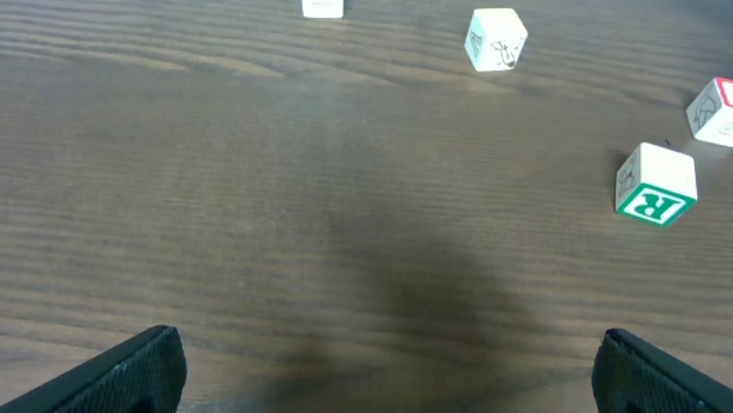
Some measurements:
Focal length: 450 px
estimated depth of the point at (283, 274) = 0.22 meters
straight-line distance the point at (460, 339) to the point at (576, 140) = 0.16 meters
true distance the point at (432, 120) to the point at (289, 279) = 0.14 meters
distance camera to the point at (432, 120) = 0.28 meters
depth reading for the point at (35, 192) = 0.23 meters
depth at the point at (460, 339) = 0.20 meters
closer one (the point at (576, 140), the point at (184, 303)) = the point at (184, 303)
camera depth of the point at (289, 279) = 0.22 meters
